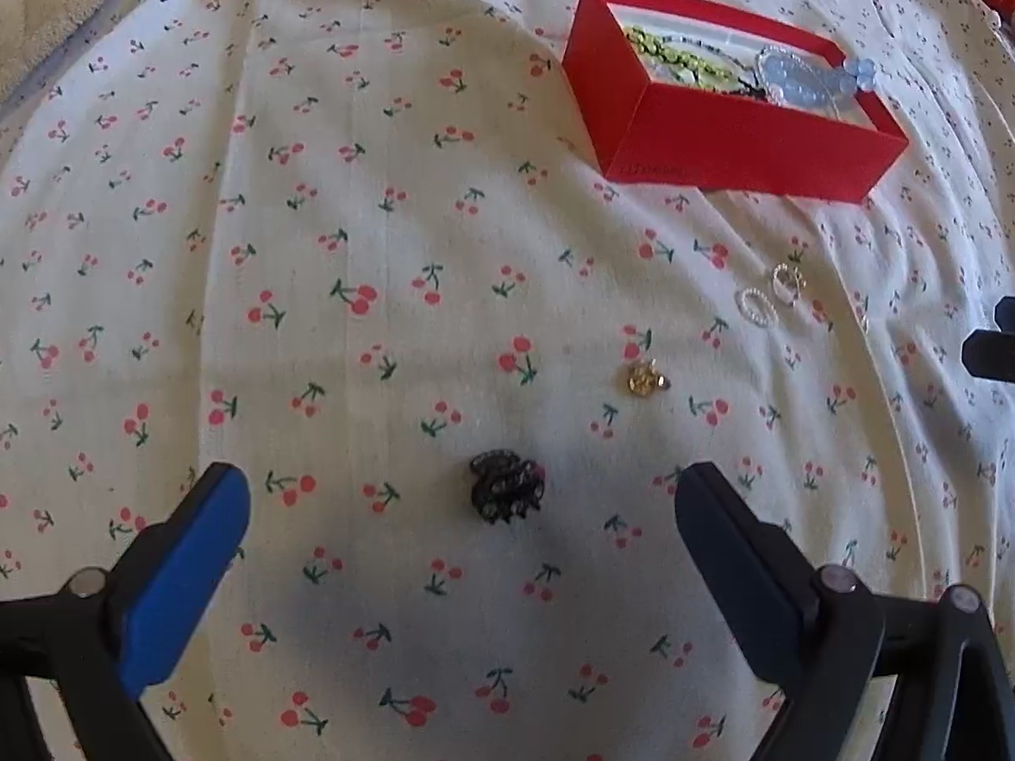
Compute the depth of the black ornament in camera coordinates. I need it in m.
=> 0.166 m
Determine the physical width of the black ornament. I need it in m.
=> 0.025 m
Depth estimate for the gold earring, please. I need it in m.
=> 0.189 m
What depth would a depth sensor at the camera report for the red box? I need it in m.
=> 0.210 m
